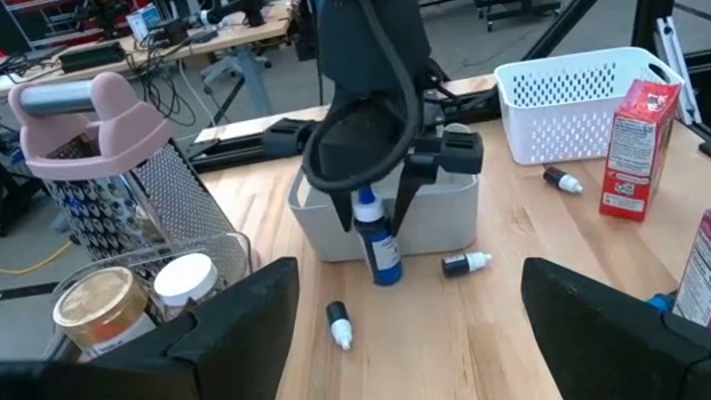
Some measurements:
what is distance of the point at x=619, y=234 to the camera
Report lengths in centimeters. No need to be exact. Approximately 41 centimeters.
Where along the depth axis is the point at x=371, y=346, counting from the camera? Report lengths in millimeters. Approximately 376 millimeters.
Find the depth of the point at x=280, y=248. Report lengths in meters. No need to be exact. Approximately 0.51 meters.
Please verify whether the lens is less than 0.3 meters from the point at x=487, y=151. No.
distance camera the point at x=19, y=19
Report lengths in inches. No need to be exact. Approximately 154 inches.
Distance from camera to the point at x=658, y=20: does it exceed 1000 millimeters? No.
